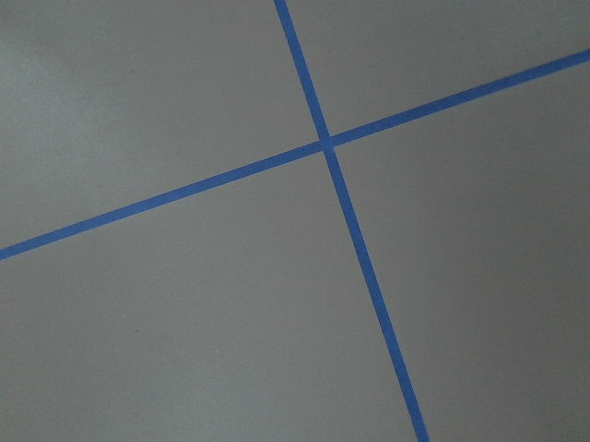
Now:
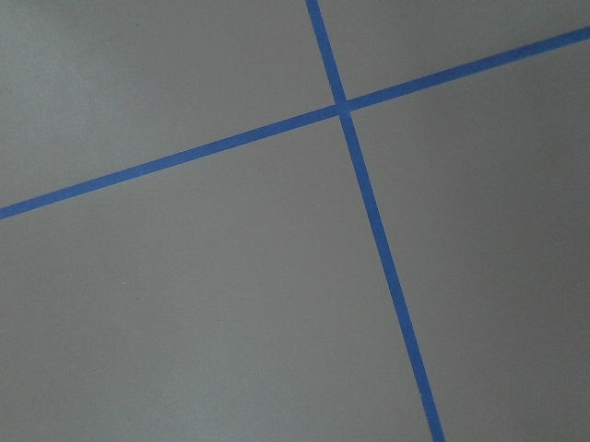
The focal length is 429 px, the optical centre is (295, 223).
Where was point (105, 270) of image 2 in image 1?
[106, 303]
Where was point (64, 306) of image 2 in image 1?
[68, 339]
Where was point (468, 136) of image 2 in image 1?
[446, 167]
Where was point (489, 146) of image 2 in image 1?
[466, 176]
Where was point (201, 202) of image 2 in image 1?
[196, 236]
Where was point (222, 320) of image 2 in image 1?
[219, 349]
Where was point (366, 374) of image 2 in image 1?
[358, 397]
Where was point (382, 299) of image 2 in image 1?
[370, 324]
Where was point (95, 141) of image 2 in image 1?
[94, 181]
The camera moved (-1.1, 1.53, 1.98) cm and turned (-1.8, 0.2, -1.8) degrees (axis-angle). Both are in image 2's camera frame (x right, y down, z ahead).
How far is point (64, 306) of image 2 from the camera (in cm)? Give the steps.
Match in image 1: (68, 339)
Lens distortion: small
Corrected for the turn = (68, 339) rotated by (1.8, -0.2, 1.8) degrees = (65, 318)
Shift in y = 318 − 306 = 12 px
Pixels from centre = 318 − 223 = 95 px
Depth = (focal length × move down − pixels from centre × move ahead) ÷ shift = (429 × 1.53 − 95 × 1.98) ÷ 12 = (656.37 − 188.1) ÷ 12 = 468.27 ÷ 12 = 39.0 cm
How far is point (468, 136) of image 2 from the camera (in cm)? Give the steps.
Match in image 1: (446, 167)
Lens distortion: small
Corrected for the turn = (446, 167) rotated by (1.8, -0.2, 1.8) degrees = (447, 158)
Shift in y = 158 − 136 = 22 px
Pixels from centre = 158 − 223 = -65 px
Depth = (focal length × move down − pixels from centre × move ahead) ÷ shift = (429 × 1.53 − (-65) × 1.98) ÷ 22 = (656.37 − (-128.7)) ÷ 22 = 785.07 ÷ 22 = 35.7 cm
